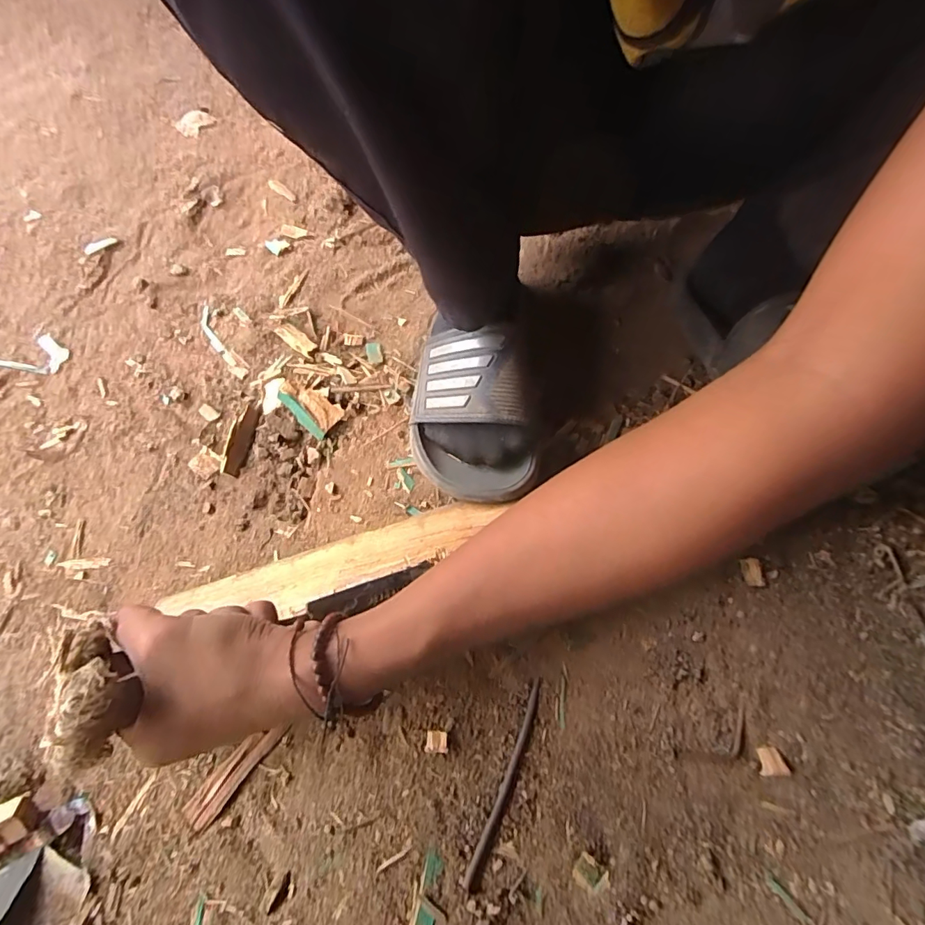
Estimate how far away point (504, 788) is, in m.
0.314
